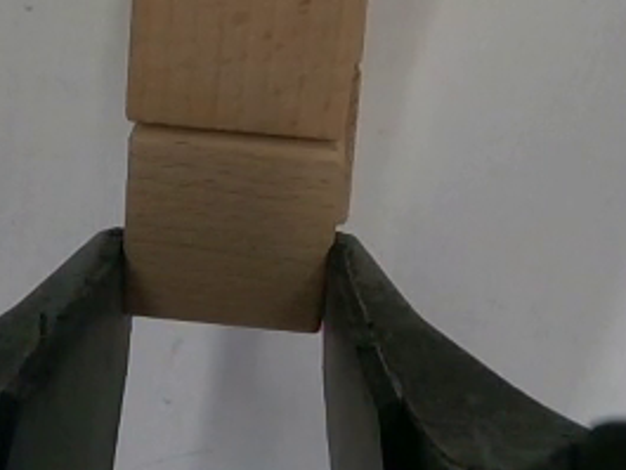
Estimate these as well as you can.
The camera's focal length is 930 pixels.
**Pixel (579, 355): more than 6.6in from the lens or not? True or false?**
true

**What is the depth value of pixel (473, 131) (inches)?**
roughly 8.1in

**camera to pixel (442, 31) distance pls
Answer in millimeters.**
roughly 195mm

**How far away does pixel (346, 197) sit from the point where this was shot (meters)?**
roughly 0.132m

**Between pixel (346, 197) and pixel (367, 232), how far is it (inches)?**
roughly 3.4in

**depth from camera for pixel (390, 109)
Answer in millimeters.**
roughly 204mm

